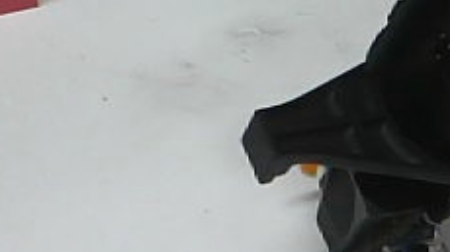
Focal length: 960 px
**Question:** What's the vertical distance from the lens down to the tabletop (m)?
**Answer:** The camera is at 0.376 m.

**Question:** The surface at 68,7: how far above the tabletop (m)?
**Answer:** It's 0.000 m up.

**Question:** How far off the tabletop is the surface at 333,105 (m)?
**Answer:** Its height is 0.128 m.

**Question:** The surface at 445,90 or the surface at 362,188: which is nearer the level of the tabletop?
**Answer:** The surface at 362,188 is lower.

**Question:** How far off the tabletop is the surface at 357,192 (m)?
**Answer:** Its height is 0.086 m.

